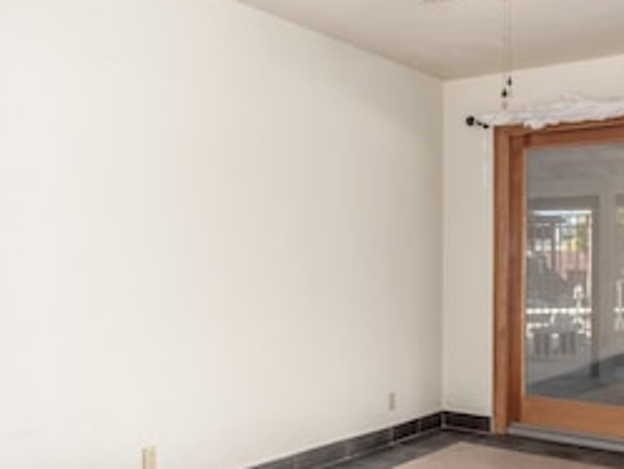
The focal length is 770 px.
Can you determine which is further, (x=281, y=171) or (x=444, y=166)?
(x=444, y=166)

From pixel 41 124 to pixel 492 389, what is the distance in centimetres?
358

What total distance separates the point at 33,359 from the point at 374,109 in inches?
110

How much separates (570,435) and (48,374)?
355 centimetres

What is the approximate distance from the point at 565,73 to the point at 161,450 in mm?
3526

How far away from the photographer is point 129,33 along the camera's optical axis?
3665 millimetres

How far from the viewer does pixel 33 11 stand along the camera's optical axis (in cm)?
330

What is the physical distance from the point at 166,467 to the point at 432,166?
9.72ft

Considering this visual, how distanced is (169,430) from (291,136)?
178 cm

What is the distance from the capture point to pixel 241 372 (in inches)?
163

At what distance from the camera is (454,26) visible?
4.44 meters

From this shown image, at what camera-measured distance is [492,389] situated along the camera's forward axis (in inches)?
214

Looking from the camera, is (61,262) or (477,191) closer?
(61,262)

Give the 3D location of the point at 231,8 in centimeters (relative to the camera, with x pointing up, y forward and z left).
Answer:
(118, 416, 41)

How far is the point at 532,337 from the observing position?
17.9 feet

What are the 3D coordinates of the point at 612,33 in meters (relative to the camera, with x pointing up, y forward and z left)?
(1.17, 4.48, -1.77)

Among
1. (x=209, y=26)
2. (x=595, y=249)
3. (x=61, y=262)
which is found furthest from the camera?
(x=595, y=249)

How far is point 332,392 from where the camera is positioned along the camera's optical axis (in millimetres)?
4739

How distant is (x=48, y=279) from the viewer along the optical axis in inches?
130

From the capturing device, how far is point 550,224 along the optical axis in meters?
5.38

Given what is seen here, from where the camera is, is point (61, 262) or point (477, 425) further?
point (477, 425)

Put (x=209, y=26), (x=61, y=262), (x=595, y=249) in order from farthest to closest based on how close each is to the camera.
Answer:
(x=595, y=249) > (x=209, y=26) > (x=61, y=262)

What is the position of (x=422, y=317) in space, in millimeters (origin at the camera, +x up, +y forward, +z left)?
(-602, 5527, -807)
